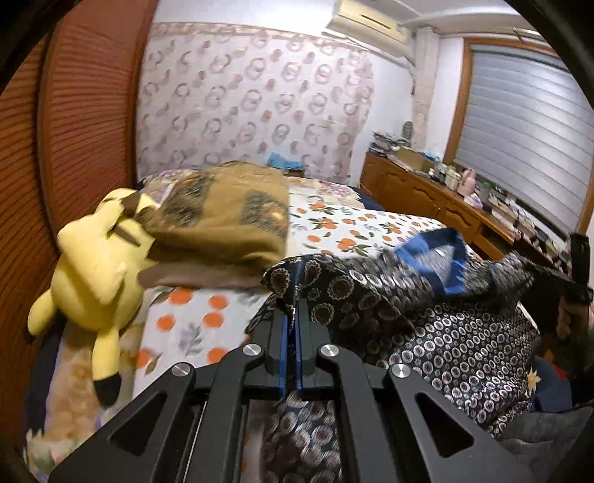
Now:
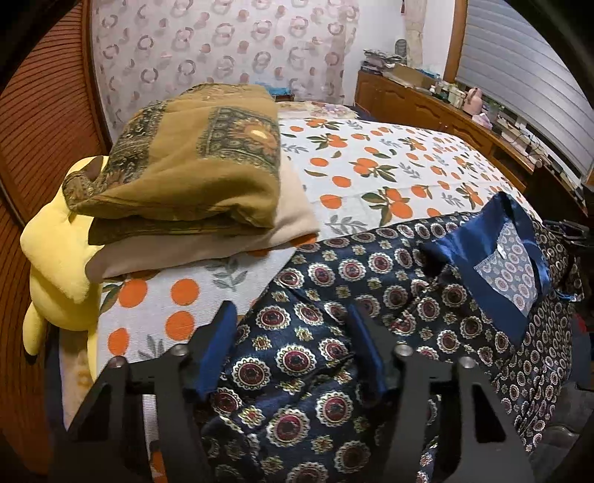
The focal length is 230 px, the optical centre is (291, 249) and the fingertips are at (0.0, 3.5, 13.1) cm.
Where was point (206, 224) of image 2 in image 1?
[238, 265]
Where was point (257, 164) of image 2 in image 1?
[274, 235]
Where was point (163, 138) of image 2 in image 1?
[213, 203]
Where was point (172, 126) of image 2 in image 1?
[219, 196]
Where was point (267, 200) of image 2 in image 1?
[277, 257]
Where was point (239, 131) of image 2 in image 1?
[265, 212]
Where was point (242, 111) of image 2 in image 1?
[268, 196]
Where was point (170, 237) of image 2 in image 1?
[213, 267]
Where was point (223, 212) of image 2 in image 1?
[251, 259]
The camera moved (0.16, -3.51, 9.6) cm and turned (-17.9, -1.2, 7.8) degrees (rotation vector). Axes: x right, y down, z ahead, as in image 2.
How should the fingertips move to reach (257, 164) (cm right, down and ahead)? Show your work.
Match in image 1: (274, 235)
Lens distortion: too large to triangulate
Depth by eye ≈ 13.7 cm
Right of the camera ≈ -2.1 cm
Down from the camera ≈ -5.4 cm
Offset = (right, down, depth) − fingertips = (-2.1, -5.4, 13.7) − (0.0, 3.5, 13.1) = (-2.1, -8.9, 0.6) cm
Would closing now pinch that exact spot? no
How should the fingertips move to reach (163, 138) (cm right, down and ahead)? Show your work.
Match in image 1: (213, 203)
Lens distortion: too large to triangulate
Depth by eye ≈ 15.8 cm
Right of the camera ≈ -10.9 cm
Down from the camera ≈ -9.5 cm
Offset = (right, down, depth) − fingertips = (-10.9, -9.5, 15.8) − (0.0, 3.5, 13.1) = (-10.9, -13.0, 2.7) cm
Would closing now pinch that exact spot? no
